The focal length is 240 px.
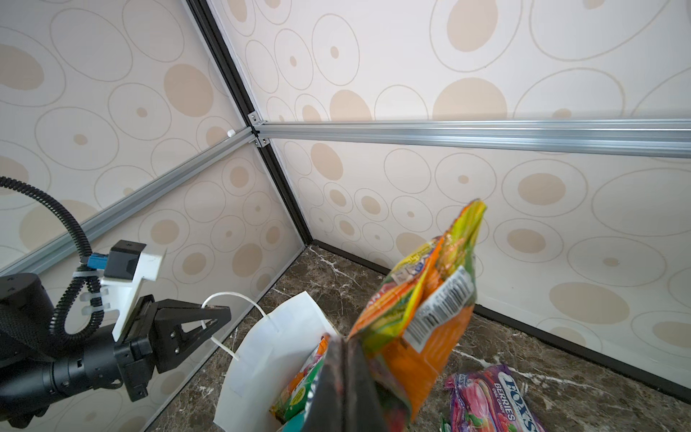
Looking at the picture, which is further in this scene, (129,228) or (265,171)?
(265,171)

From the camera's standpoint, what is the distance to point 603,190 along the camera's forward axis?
0.33 m

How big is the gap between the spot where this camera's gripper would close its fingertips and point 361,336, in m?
0.009

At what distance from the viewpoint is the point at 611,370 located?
0.45 meters

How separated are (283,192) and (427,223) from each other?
1.570 ft

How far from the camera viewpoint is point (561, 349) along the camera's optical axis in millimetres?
501

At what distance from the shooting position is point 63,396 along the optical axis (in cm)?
24.3

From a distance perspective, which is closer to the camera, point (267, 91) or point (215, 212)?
point (267, 91)

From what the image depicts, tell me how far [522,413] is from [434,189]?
390 millimetres

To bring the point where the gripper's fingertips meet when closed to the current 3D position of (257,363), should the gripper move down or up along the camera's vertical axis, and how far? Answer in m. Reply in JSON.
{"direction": "down", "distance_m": 0.173}

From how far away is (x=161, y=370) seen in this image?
28.1 centimetres

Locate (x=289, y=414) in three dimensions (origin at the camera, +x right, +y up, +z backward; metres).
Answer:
(-0.083, -0.282, -0.362)

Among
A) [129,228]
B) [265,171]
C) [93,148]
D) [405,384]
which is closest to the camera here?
[405,384]

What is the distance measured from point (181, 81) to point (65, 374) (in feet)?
1.77

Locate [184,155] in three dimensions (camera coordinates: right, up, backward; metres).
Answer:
(-0.388, 0.132, -0.580)

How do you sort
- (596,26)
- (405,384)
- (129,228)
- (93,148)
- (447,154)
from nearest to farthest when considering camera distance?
(405,384), (596,26), (447,154), (93,148), (129,228)

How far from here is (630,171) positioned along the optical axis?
0.984ft

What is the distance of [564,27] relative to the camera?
0.854 feet

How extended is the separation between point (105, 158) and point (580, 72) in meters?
0.77

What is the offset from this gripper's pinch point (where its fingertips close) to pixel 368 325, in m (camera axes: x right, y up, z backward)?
(0.010, 0.009, -0.003)

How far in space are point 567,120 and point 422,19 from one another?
0.22 metres

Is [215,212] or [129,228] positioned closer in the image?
[129,228]

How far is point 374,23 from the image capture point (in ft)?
1.20

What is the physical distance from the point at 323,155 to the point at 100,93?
0.44 metres

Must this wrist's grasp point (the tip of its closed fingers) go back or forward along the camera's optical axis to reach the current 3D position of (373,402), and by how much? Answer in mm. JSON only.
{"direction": "back", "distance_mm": 30}

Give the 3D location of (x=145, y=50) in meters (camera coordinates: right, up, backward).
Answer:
(-0.407, 0.311, -0.491)

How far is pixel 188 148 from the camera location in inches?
23.06
